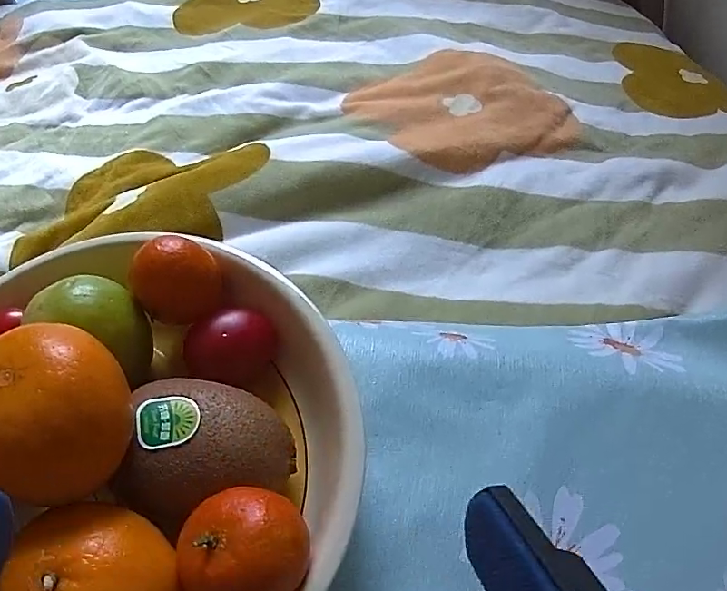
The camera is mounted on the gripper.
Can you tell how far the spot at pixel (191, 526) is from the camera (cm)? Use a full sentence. The z-distance from the camera to the spot at pixel (191, 526) is 13.9 cm.
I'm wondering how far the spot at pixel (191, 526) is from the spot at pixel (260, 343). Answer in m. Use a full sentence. In the real scene, the spot at pixel (260, 343) and the spot at pixel (191, 526) are separated by 0.079 m, point to point.
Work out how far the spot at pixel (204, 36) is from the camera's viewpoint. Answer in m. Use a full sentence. Looking through the camera, the spot at pixel (204, 36) is about 0.795 m away.
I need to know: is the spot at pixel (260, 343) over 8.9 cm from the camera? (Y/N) Y
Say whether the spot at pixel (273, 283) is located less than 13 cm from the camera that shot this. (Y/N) N
